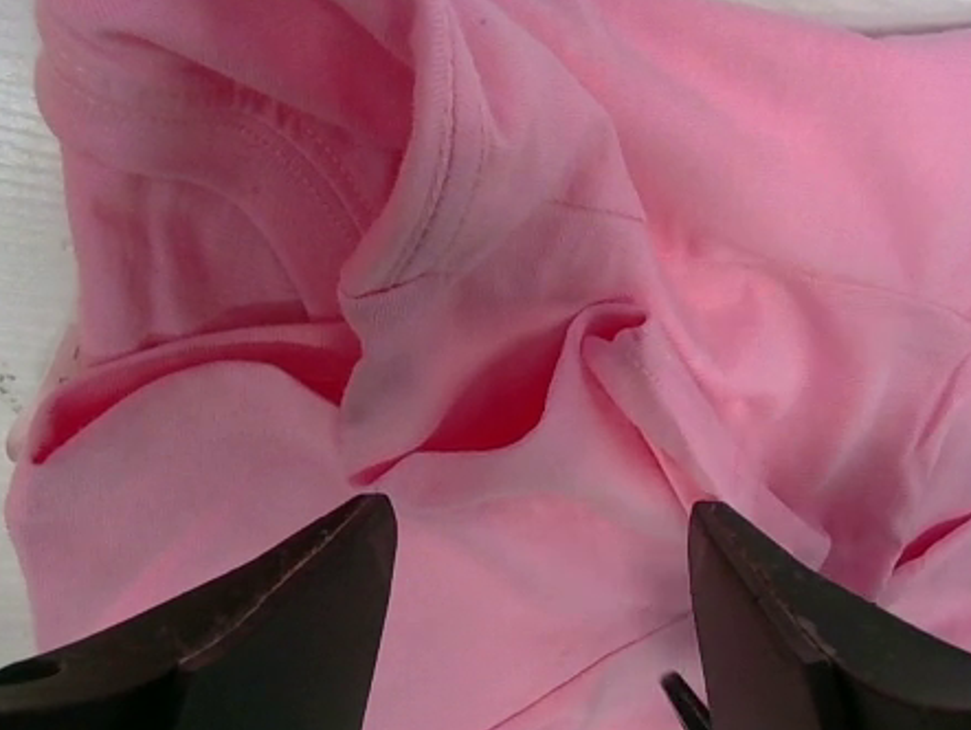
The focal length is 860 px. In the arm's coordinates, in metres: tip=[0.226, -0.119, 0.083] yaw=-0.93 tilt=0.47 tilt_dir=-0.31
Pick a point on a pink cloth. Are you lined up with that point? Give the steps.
Pink cloth: at (550, 258)
Going straight down, the gripper lands at: (467, 383)
Offset right in the picture: about 0.018 m
Offset up in the picture: about 0.027 m
Picture right, in the arm's axes = (cos(yaw), sin(yaw)) = (cos(-0.93), sin(-0.93)) = (0.598, -0.802)
Picture up, in the arm's axes = (-sin(yaw), cos(yaw)) = (0.802, 0.598)
Move = offset right * picture right + offset up * picture up = 0.018 * (0.598, -0.802) + 0.027 * (0.802, 0.598) = (0.032, 0.002) m
Target = tip + move = (0.226, -0.119) + (0.032, 0.002) = (0.258, -0.117) m
Length of the move = sqrt(0.032^2 + 0.002^2) = 0.032 m
Lined up (within 0.02 m)? 0.032 >= 0.02, so no
